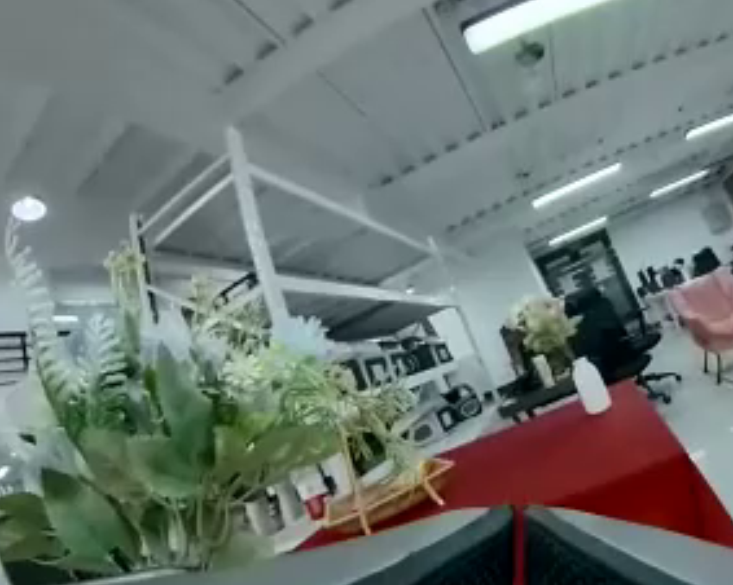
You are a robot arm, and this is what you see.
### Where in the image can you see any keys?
I don't see any keys in this image.

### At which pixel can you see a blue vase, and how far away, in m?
I don't see any blue vase in this image.

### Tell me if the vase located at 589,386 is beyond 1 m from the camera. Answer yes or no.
No

